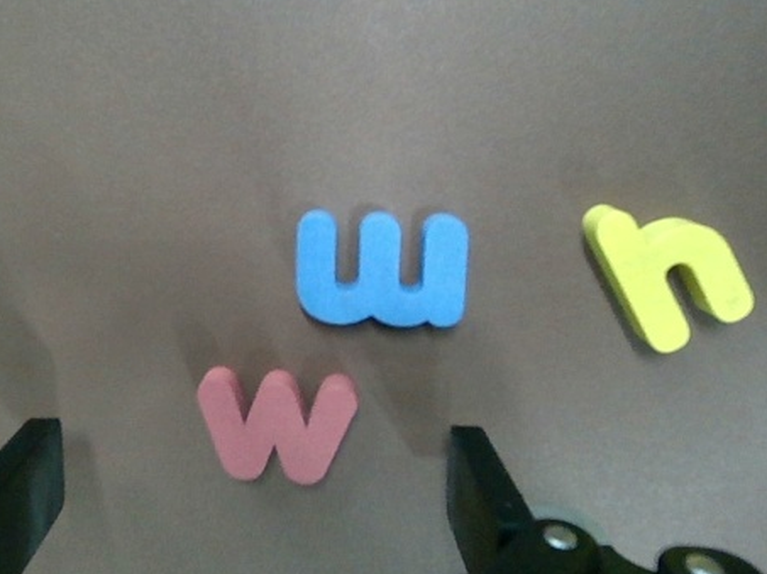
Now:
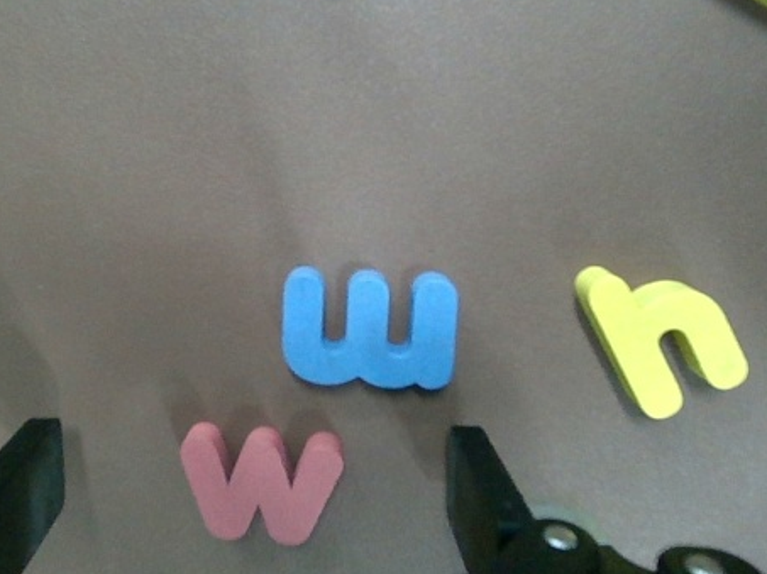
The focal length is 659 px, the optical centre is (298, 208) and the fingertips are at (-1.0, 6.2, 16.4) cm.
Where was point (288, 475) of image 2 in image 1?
[303, 416]
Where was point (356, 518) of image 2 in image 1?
[370, 458]
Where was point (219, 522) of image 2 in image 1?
[236, 462]
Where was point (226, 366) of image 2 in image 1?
[240, 310]
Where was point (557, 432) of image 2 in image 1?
[566, 370]
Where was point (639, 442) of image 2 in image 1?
[646, 379]
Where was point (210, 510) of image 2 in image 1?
[227, 451]
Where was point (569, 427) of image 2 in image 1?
[578, 364]
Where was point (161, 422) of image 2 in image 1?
[177, 365]
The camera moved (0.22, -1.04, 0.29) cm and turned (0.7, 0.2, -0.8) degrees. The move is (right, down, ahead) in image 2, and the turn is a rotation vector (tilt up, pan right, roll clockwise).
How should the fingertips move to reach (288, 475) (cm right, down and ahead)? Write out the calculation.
Match in image 1: (303, 416)
Lens distortion: small
With the camera's turn undone = (303, 416) rotated by (-0.7, -0.2, 0.8) degrees = (298, 425)
Disparity in y = 425 − 475 = -50 px
Pixels from centre = 425 − 208 = 217 px
Depth = (focal length × move down − pixels from centre × move ahead) / disparity = (659 × (-1.04) − 217 × 0.29) / (-50) = (-685.36 − 62.93) / (-50) = -748.29 / (-50) = 15.0 cm
Right of the camera = (x − centre x) × depth / focal length = (288 − 298) × 15.0 / 659 = -0.2 cm
Down from the camera = (y − centre y) × depth / focal length = (475 − 208) × 15.0 / 659 = 6.1 cm
From the fingertips = (right, down, depth) − fingertips = (-0.2, 6.1, 15.0) − (-1.0, 6.2, 16.4) = (0.8, -0.1, -1.4) cm
Would closing now pinch that exact spot? yes
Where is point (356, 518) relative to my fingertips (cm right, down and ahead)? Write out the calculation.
Match in image 1: (370, 458)
Lens distortion: small
With the camera's turn undone = (370, 458) rotated by (-0.7, -0.2, 0.8) degrees = (364, 468)
Disparity in y = 468 − 518 = -50 px
Pixels from centre = 468 − 208 = 260 px
Depth = (focal length × move down − pixels from centre × move ahead) / disparity = (659 × (-1.04) − 260 × 0.29) / (-50) = (-685.36 − 75.4) / (-50) = -760.76 / (-50) = 15.2 cm
Right of the camera = (x − centre x) × depth / focal length = (356 − 298) × 15.2 / 659 = 1.3 cm
Down from the camera = (y − centre y) × depth / focal length = (518 − 208) × 15.2 / 659 = 7.2 cm
From the fingertips = (right, down, depth) − fingertips = (1.3, 7.2, 15.2) − (-1.0, 6.2, 16.4) = (2.3, 1.0, -1.2) cm
Would closing now pinch that exact spot? maybe
